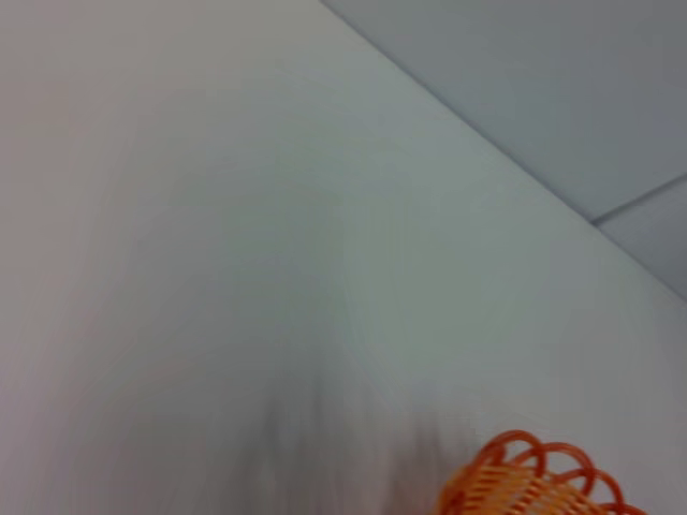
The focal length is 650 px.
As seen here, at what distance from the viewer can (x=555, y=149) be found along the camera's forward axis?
48.6cm

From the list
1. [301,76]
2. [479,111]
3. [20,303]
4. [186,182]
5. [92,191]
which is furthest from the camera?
[479,111]

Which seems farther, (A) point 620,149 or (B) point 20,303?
(A) point 620,149

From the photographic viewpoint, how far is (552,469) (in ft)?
1.056

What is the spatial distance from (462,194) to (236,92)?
0.172m

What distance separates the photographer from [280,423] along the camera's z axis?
21.4 centimetres

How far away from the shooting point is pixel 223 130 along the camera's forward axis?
263 mm

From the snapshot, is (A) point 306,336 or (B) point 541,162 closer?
(A) point 306,336

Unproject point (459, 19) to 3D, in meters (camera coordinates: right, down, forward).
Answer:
(0.075, -0.146, 0.398)

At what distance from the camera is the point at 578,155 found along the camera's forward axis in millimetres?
490

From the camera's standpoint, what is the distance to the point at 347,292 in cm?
27.2

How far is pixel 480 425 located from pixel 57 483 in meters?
0.194

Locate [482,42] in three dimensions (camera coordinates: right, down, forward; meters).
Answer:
(0.091, -0.137, 0.411)

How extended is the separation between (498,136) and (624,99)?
3.34 inches

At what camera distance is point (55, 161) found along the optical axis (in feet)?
0.650

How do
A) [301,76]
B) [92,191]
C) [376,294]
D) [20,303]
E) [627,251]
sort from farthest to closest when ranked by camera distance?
[627,251] > [301,76] > [376,294] > [92,191] > [20,303]

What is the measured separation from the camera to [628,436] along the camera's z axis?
0.410 meters

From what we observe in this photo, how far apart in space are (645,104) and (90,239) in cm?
39.6

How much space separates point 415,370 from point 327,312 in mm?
52

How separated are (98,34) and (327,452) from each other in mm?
168

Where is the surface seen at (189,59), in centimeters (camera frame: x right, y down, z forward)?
(-6.0, -8.2, 26.8)

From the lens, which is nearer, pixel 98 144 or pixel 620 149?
pixel 98 144

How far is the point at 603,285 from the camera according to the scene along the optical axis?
0.510 metres
